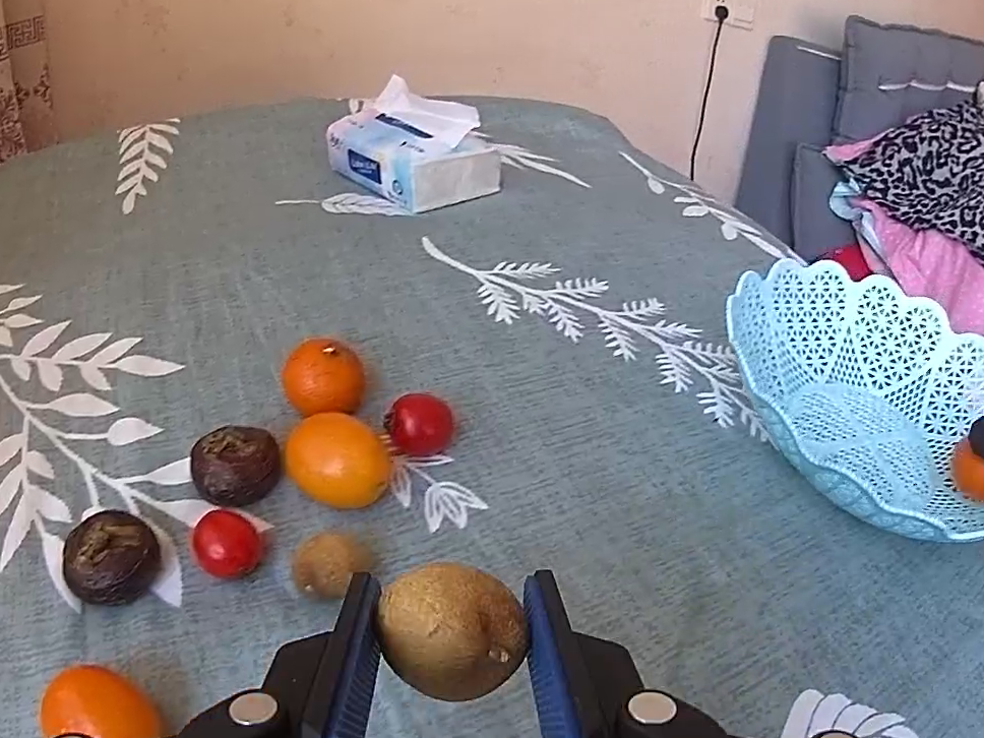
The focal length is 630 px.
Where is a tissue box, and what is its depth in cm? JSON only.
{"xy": [387, 156], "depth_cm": 44.4}
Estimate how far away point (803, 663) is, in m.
0.210
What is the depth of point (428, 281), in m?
0.392
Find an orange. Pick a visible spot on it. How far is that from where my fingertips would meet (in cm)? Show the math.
Where the fingertips would meet: pixel (450, 593), depth ≈ 13.1 cm
Orange: pixel (336, 458), depth ≈ 24.4 cm
Ahead = object depth - fingertip depth = 24.4 - 13.1 = 11.3 cm
Right of the fingertips ≈ -4.5 cm
Down from the fingertips ≈ -2.4 cm
Distance = √(ahead² + right² + down²) = √(11.3² + (-4.5)² + (-2.4)²) = 12.4 cm
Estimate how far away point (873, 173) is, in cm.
121.6
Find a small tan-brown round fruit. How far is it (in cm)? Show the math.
Pixel: (449, 623)
Edges: (382, 642), (523, 620)
Span in the image = √((523 - 382)² + (642 - 620)²) = 143 px
True span ≈ 2.5 cm
Distance = focal length × true span / span in the image = 630 × 2.5 / 143 = 11.0 cm
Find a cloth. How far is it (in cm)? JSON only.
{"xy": [952, 169], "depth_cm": 109.1}
